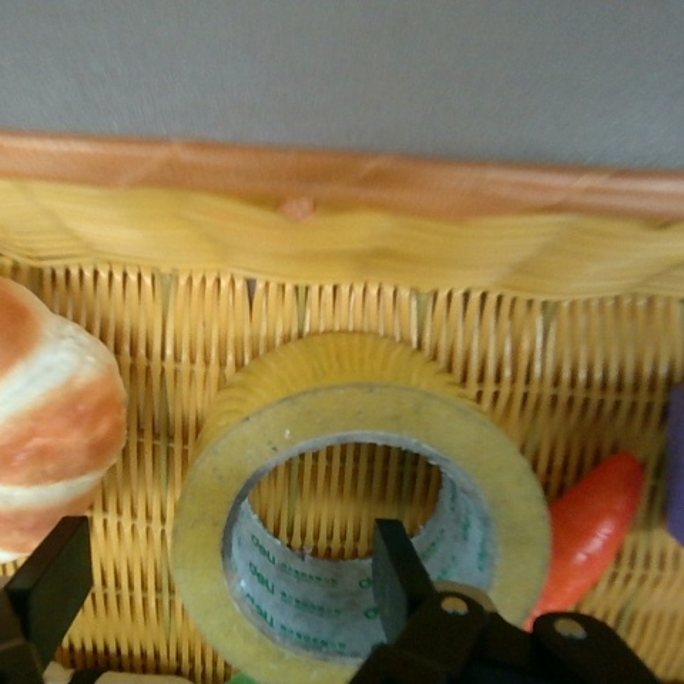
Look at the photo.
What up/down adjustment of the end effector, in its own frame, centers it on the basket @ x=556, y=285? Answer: up by 8.1 cm
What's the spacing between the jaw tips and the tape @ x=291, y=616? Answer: 4.1 cm
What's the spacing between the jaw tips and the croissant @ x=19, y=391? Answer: 7.8 cm
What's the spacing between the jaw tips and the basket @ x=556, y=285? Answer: 13.1 cm
